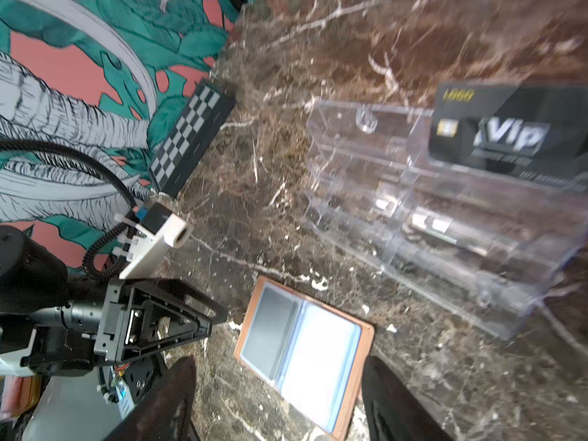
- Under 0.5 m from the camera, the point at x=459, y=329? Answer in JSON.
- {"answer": true}
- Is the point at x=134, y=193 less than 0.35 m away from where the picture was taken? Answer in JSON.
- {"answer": false}
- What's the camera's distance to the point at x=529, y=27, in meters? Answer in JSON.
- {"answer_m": 0.261}
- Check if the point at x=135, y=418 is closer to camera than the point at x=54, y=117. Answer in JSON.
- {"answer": true}
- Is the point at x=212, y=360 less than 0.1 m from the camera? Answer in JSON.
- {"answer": false}
